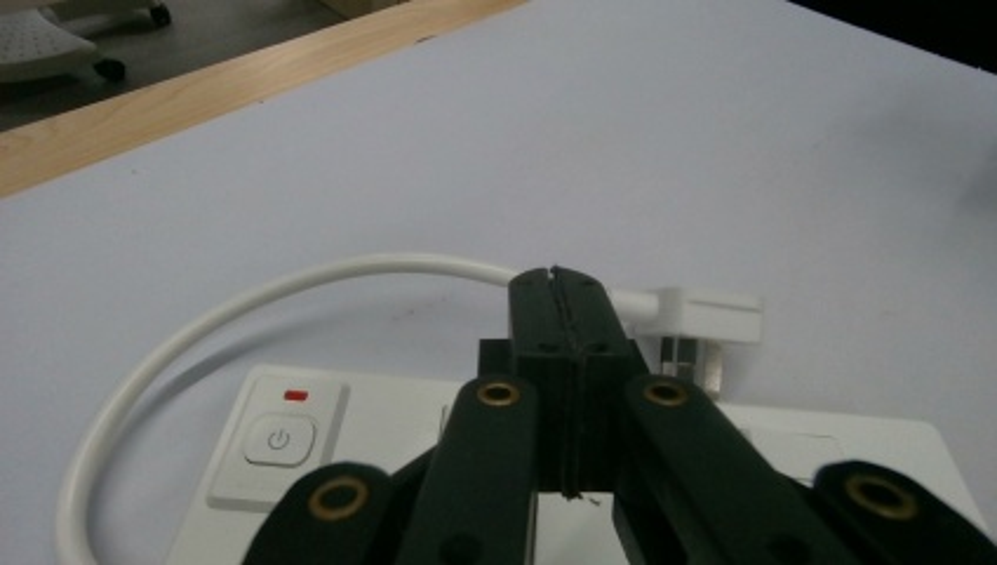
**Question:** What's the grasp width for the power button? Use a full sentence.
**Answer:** Measured across, the power button comes to 19 mm.

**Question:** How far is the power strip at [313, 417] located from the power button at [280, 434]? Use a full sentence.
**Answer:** A string stretched from the power strip at [313, 417] to the power button at [280, 434] would measure 9 mm.

